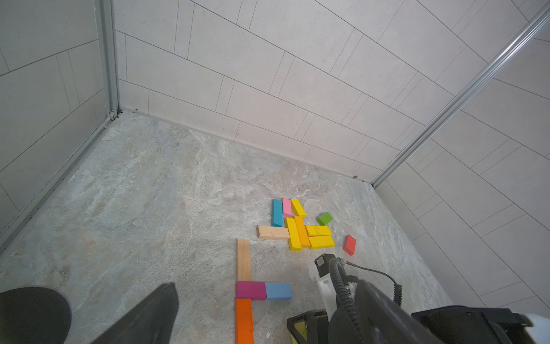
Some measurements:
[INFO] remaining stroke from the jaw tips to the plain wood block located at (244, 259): 22.9cm
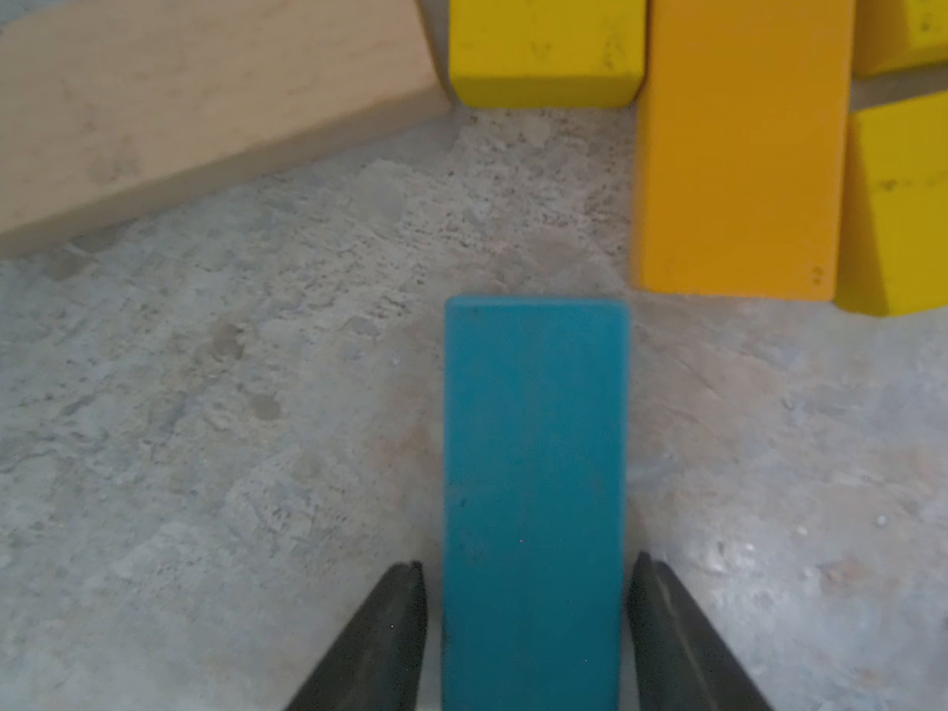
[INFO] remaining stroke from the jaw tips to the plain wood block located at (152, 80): 2.1cm
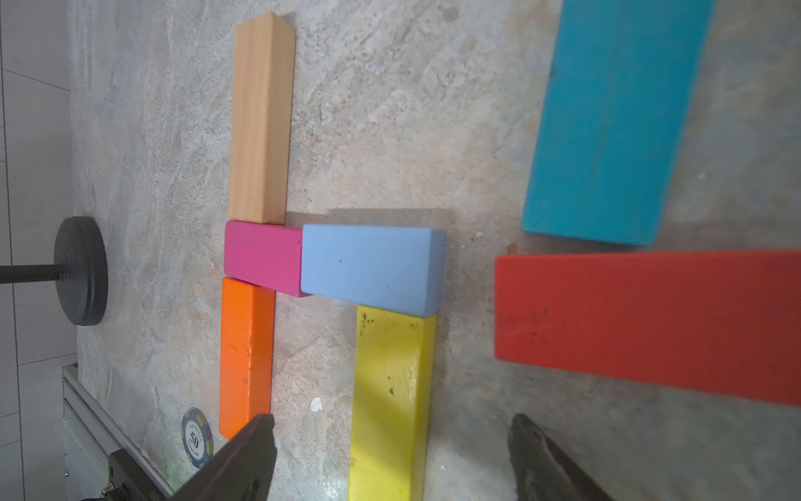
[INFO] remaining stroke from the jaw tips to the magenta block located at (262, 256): 6.4cm
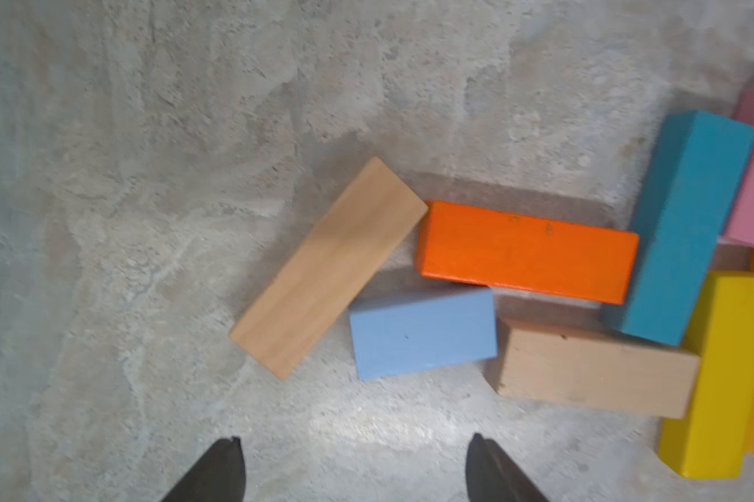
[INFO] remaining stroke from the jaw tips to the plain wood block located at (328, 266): 6.3cm
